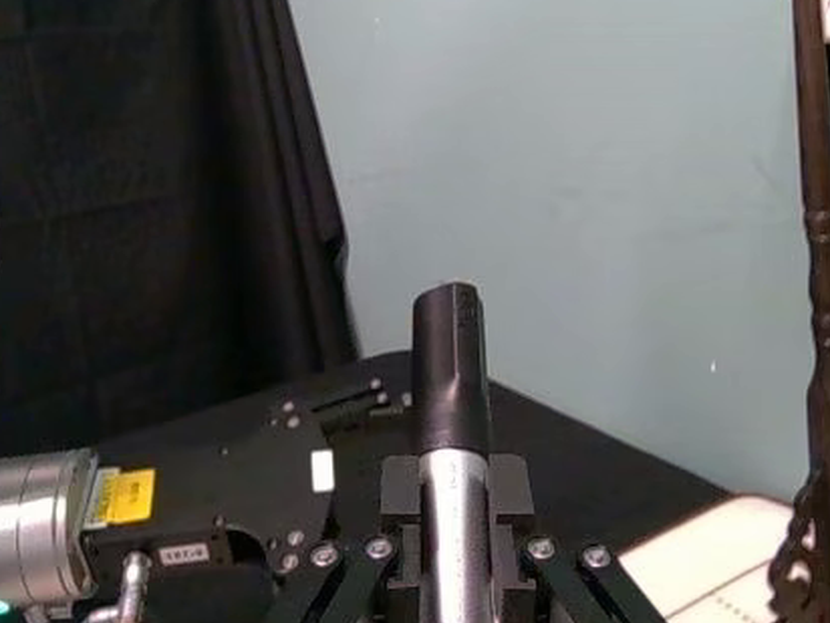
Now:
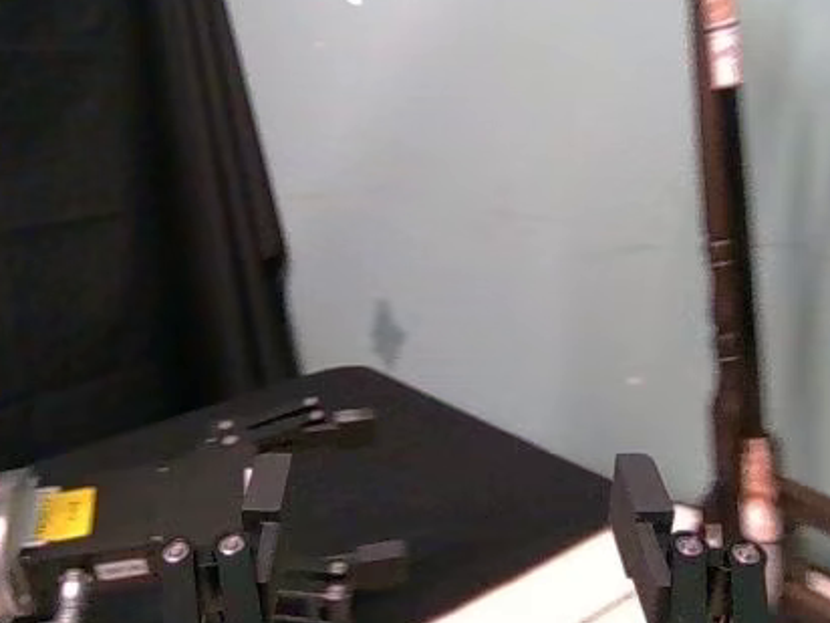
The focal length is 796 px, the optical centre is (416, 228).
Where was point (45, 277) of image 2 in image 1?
[106, 259]
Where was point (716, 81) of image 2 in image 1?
[823, 35]
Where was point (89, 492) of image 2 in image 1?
[150, 474]
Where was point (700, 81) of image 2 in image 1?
[800, 38]
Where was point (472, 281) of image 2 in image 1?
[537, 263]
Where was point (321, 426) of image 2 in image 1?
[386, 409]
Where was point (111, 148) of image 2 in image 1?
[170, 130]
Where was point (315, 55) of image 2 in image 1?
[373, 33]
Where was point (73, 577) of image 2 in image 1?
[135, 561]
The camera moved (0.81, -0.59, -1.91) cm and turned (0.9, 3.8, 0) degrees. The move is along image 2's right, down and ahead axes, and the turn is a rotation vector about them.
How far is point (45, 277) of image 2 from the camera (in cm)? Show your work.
In image 1: (106, 259)
Lens distortion: small
Corrected for the turn = (106, 259) rotated by (-0.9, -3.8, 0) degrees = (43, 273)
Disparity in y = 273 − 277 = -4 px, too small to triangulate
Estimated depth ≈ 86.1 cm
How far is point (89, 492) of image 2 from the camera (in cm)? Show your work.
In image 1: (150, 474)
Lens distortion: small
Corrected for the turn = (150, 474) rotated by (-0.9, -3.8, 0) degrees = (88, 494)
Disparity in y = 494 − 492 = 2 px, too small to triangulate
Estimated depth ≈ 33.0 cm
